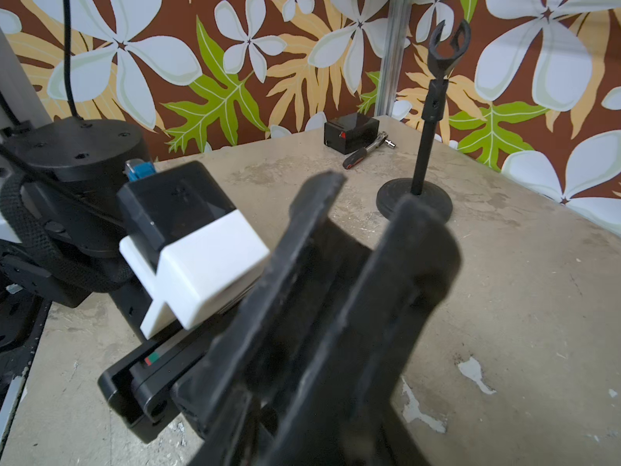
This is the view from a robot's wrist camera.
Query: If you stretched a string from the spot at pixel column 322, row 140 straight to the spot at pixel column 443, row 367, how long would it be (cm)?
Result: It comes to 49.5 cm.
Query: Find the distance between the spot at pixel column 11, row 286 and the camera. (Unit: cm)
Result: That's 29.0 cm.
Query: What's the camera depth reading for the spot at pixel column 206, row 63 (cm)?
Result: Around 52.8 cm.
Query: Tell me: the spot at pixel column 514, row 319 or the spot at pixel column 318, row 131, which is nearer the camera?
Result: The spot at pixel column 514, row 319, it seems.
Query: In the actual world, the spot at pixel column 11, row 286 is how far from the spot at pixel column 163, row 174 (cm)?
Result: Around 35.9 cm.
Query: Relative to the camera, is the spot at pixel column 322, row 140 farther off than the spot at pixel column 163, row 174?
Result: Yes.
Query: Looking at this photo, what's the depth of the spot at pixel column 443, row 367 (cm)?
Result: It's roughly 24.4 cm from the lens.
Query: Length of the straight line joining the spot at pixel column 318, row 131 and the spot at pixel column 206, row 63 (cm)?
Result: About 27.5 cm, straight-line.
